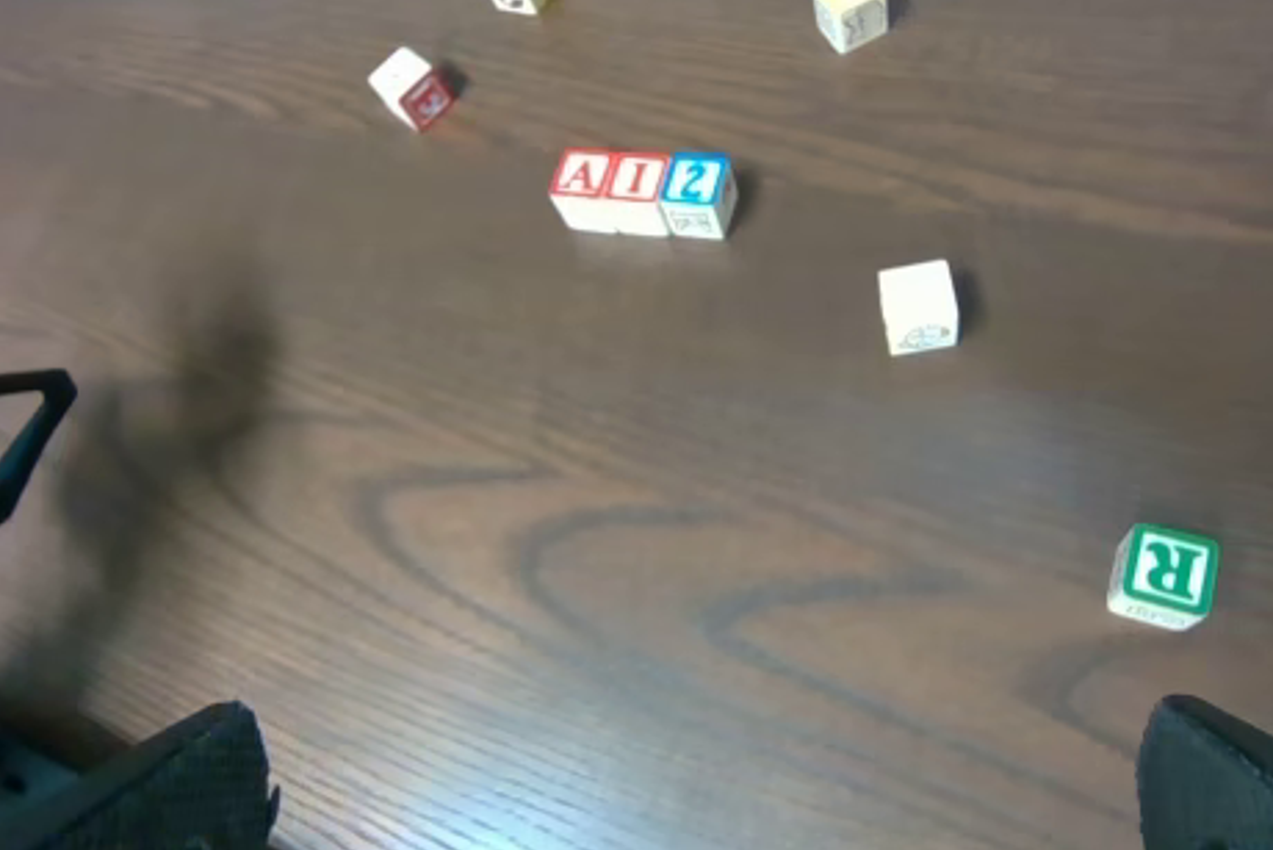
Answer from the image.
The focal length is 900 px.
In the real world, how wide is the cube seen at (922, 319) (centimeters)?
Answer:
3.1 centimeters
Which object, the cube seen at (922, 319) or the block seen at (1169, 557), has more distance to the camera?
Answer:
The cube
